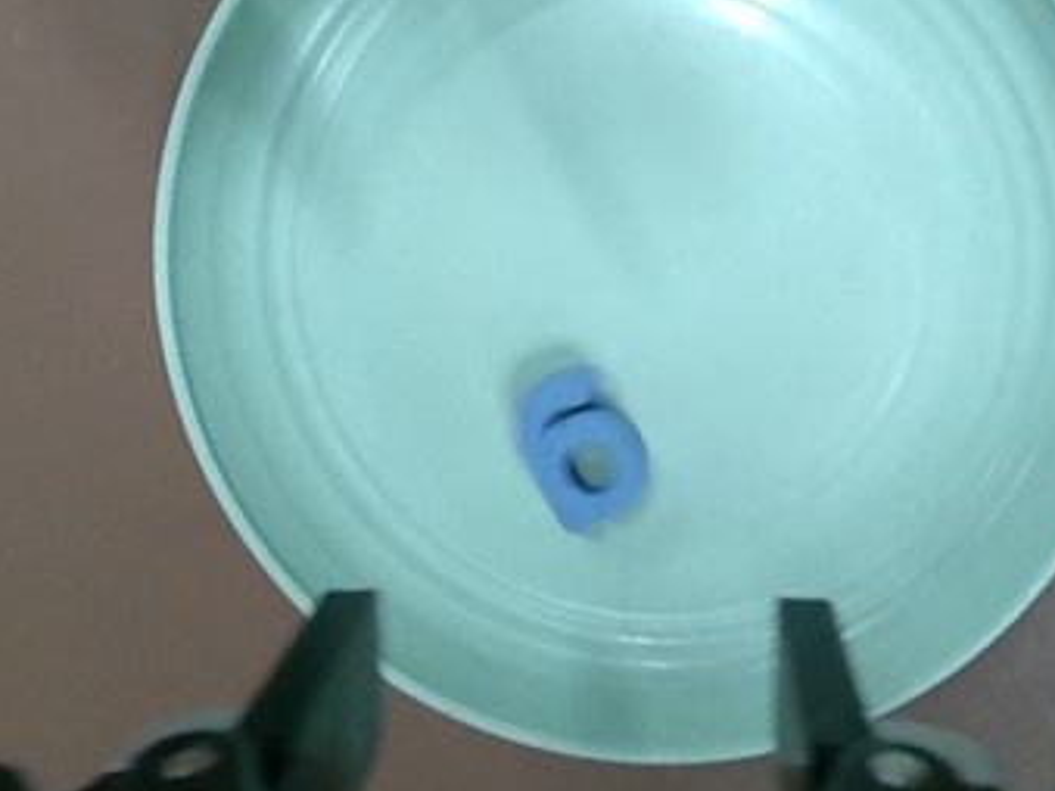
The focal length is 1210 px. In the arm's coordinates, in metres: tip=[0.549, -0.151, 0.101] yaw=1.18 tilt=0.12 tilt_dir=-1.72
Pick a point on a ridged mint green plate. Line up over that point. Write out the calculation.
Ridged mint green plate: pixel (673, 7)
Spot straight below the gripper: (657, 468)
Error right in the image ≈ 0.005 m
Error up in the image ≈ 0.099 m
Image right, in the arm's axes = (cos(yaw), sin(yaw)) = (cos(1.18), sin(1.18)) = (0.381, 0.925)
Image up, in the arm's axes = (-sin(yaw), cos(yaw)) = (-0.925, 0.381)
Move = error right * image right + error up * image up = 0.005 * (0.381, 0.925) + 0.099 * (-0.925, 0.381) = (-0.090, 0.042) m
Target = tip + move = (0.549, -0.151) + (-0.090, 0.042) = (0.459, -0.109) m
Distance to move = sqrt((-0.090)^2 + 0.042^2) = 0.099 m
Lined up before the move (within 0.02 m)? 0.099 >= 0.02, so no
